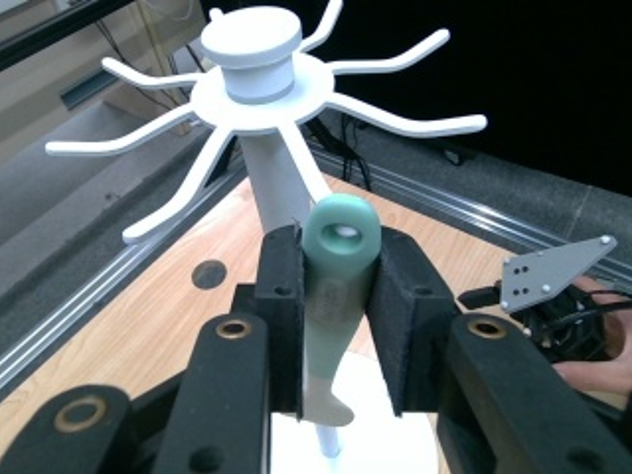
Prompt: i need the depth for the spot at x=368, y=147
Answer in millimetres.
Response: approx. 1704 mm

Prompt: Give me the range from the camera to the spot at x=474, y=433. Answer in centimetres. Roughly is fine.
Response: approx. 7 cm

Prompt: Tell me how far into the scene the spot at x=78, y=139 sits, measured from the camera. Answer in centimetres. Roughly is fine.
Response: approx. 179 cm

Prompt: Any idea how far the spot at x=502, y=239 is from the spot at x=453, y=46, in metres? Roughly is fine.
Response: approx. 0.60 m

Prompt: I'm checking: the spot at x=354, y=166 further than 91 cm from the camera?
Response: yes

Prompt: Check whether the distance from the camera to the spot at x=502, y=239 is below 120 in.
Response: yes

